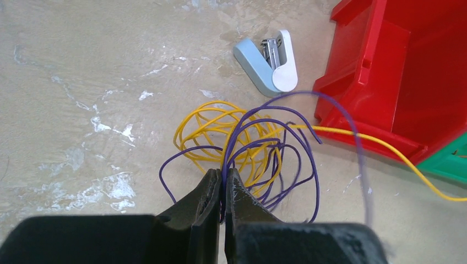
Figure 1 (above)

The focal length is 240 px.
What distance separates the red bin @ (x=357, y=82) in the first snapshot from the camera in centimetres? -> 18.4
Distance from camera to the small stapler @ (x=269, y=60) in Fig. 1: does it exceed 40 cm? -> no
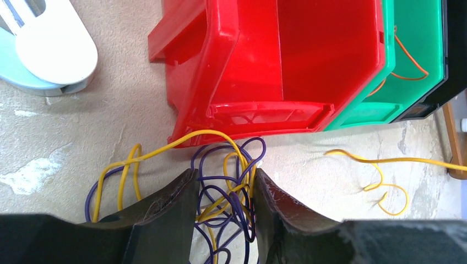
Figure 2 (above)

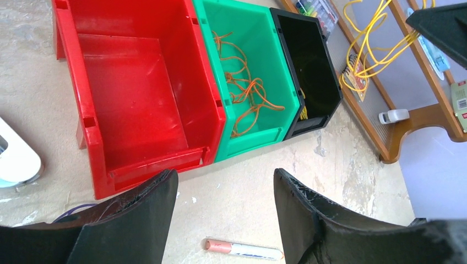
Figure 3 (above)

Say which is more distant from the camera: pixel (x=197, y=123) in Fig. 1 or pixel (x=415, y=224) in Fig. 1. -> pixel (x=415, y=224) in Fig. 1
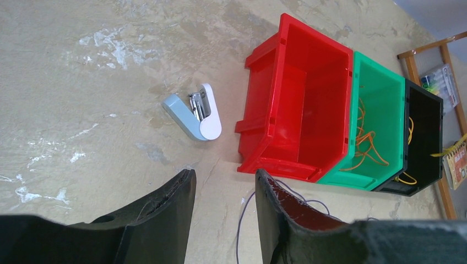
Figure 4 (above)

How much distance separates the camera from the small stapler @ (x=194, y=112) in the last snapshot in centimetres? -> 26.7
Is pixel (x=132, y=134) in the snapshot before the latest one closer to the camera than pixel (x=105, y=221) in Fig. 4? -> no
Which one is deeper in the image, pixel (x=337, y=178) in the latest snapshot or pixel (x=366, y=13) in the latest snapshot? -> pixel (x=366, y=13) in the latest snapshot
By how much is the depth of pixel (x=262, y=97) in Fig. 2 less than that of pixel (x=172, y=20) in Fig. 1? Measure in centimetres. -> 4.6
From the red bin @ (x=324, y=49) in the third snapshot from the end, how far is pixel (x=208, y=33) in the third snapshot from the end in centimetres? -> 11.7
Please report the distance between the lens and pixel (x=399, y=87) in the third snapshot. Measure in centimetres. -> 65.5
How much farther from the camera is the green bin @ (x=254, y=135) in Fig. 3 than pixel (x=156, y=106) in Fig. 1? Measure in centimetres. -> 7.1
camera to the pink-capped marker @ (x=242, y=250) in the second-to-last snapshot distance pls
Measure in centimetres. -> 29.4
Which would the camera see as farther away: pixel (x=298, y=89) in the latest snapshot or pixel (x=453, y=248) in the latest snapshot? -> pixel (x=298, y=89) in the latest snapshot
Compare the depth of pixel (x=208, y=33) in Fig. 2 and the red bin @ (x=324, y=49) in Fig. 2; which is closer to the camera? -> pixel (x=208, y=33) in Fig. 2
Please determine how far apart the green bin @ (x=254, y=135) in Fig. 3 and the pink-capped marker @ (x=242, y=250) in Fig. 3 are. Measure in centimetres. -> 14.4
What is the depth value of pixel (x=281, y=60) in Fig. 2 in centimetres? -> 20.0
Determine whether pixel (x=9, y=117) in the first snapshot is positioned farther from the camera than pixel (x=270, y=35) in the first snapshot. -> no
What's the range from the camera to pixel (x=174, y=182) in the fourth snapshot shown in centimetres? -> 11.4
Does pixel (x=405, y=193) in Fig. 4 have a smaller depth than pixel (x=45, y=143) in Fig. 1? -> no
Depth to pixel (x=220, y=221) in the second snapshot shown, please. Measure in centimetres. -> 16.5
